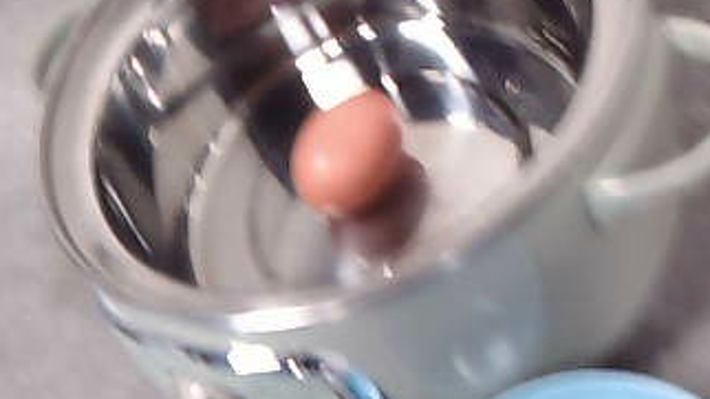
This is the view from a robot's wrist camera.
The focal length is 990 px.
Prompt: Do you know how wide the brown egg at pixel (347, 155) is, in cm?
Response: It measures about 4.8 cm.

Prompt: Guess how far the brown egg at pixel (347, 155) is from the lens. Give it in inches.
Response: 16.0 in from the camera.

